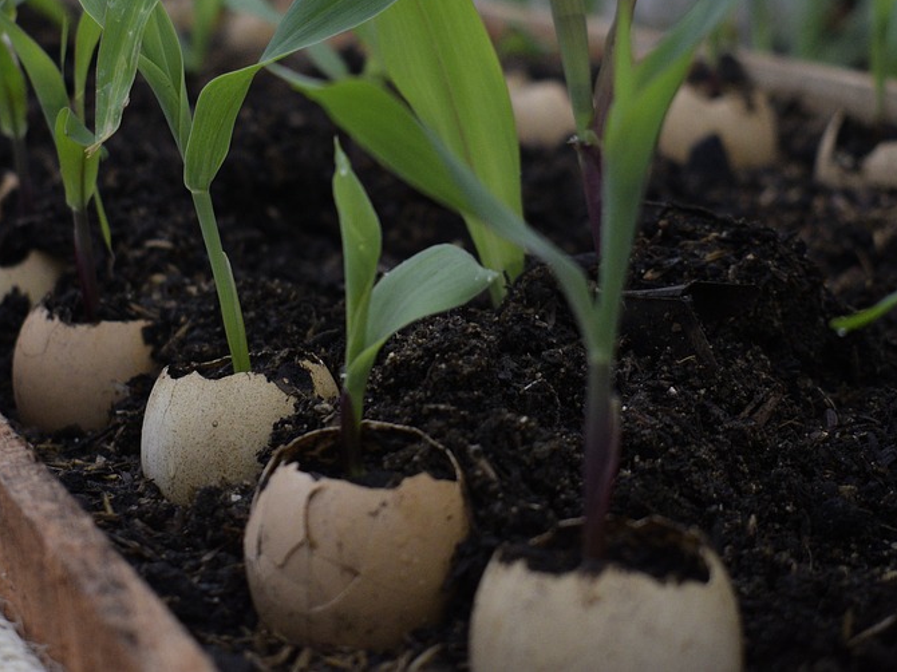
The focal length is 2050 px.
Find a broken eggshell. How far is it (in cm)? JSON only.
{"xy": [608, 615], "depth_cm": 37.4}
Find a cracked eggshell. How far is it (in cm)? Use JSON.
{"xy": [351, 552], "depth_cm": 40.5}
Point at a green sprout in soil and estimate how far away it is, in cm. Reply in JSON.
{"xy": [388, 297], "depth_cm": 41.5}
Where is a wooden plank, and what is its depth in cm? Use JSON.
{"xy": [858, 99], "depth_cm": 76.7}
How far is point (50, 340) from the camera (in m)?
0.522
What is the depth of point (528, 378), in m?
0.467
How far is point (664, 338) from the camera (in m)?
0.488
